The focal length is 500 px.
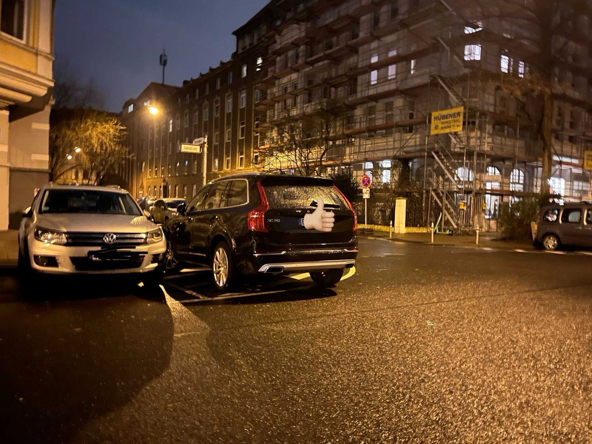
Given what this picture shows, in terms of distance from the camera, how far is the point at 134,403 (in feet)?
11.4

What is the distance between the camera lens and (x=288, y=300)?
7.13 metres

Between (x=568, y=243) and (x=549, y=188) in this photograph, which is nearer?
(x=568, y=243)

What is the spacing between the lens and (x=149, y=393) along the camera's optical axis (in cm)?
366

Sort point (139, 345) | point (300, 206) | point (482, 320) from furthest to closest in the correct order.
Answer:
point (300, 206) → point (482, 320) → point (139, 345)

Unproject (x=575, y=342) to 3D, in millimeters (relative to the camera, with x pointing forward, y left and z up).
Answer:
(5143, -2901, -1247)

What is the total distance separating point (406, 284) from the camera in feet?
28.1

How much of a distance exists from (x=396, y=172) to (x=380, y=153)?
2.50 meters

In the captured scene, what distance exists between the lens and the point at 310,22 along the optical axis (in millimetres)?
42149

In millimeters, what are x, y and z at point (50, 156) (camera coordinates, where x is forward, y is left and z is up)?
(30513, 14987, 3986)

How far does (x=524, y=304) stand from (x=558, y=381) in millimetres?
3173

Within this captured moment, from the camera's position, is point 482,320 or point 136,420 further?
point 482,320

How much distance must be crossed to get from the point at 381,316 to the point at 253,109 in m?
44.8

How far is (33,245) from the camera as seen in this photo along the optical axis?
6768 millimetres

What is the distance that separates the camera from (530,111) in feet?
101

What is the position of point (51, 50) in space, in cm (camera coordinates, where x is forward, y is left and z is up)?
(1376, 674, 471)

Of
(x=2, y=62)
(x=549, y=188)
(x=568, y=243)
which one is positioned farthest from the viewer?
(x=549, y=188)

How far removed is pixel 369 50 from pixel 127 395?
34.4m

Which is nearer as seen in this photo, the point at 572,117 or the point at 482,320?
the point at 482,320

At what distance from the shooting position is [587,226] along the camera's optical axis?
52.6ft

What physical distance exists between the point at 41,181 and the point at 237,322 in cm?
1713

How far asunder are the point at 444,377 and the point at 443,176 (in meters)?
25.9

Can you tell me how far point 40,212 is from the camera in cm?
777
